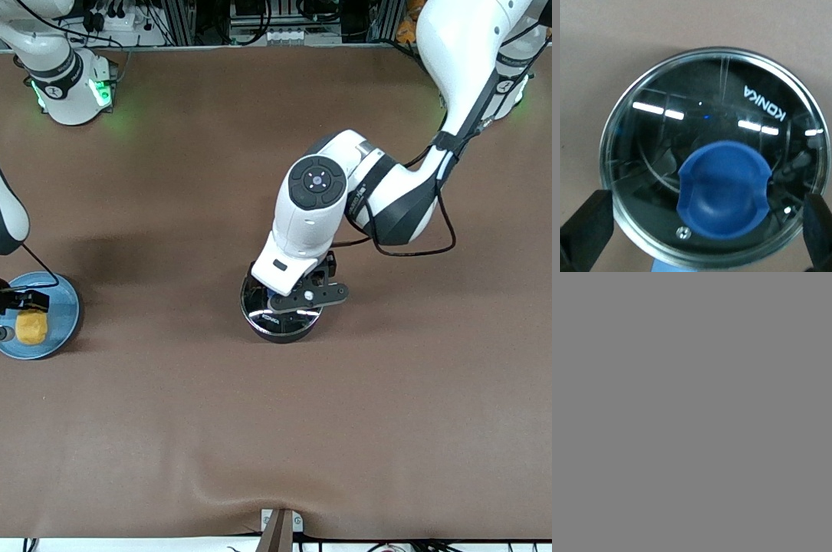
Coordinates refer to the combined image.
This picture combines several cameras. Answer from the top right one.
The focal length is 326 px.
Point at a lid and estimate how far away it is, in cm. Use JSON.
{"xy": [715, 169], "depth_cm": 18.3}
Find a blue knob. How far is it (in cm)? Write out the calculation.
Location: (723, 189)
Endpoints: (721, 239), (726, 139)
Apparent size = sqrt((726 - 721)^2 + (239 - 139)^2) = 100 px
Real size ≈ 5.8 cm
Distance from the camera = focal length * real size / apparent size = 326 * 5.8 / 100 = 18.9 cm
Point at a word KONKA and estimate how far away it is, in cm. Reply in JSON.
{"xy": [765, 105], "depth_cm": 23.2}
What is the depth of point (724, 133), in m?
0.233
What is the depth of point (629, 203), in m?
0.234
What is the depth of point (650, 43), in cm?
30.2
